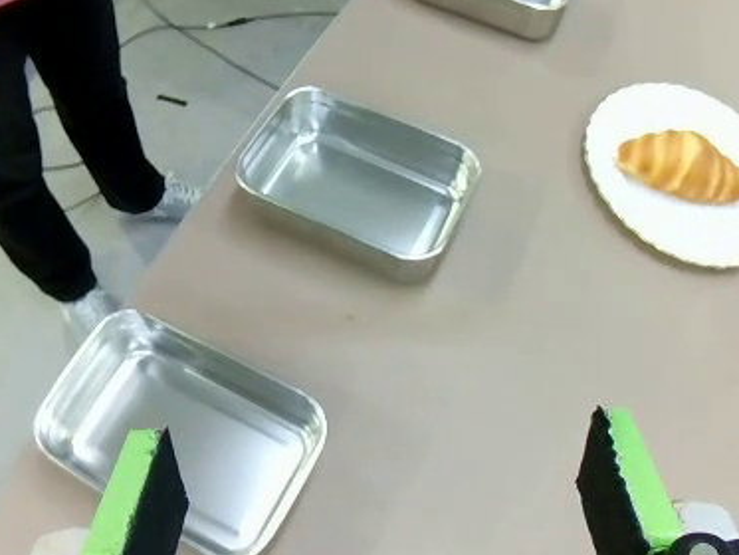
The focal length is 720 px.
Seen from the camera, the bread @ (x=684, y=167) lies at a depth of 62.3 cm.
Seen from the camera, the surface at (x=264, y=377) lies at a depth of 48.8 cm.
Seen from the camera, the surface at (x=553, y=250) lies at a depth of 61.8 cm.
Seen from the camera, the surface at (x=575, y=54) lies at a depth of 74.3 cm.
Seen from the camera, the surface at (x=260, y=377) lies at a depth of 48.9 cm.
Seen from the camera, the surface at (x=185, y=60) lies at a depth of 192.7 cm.
